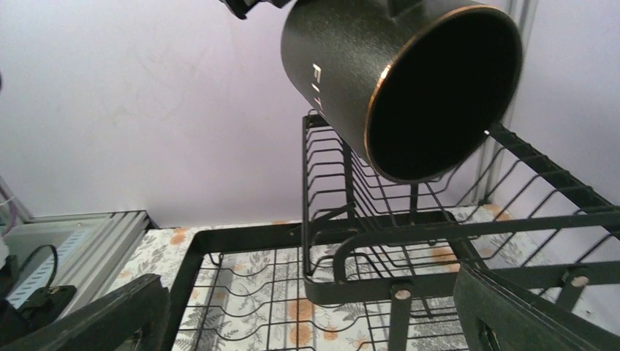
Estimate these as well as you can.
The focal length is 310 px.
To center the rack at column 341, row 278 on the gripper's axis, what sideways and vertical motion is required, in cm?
Right by 1.3 centimetres, down by 5.0 centimetres.
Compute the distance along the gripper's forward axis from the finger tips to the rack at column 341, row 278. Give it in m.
0.059 metres.
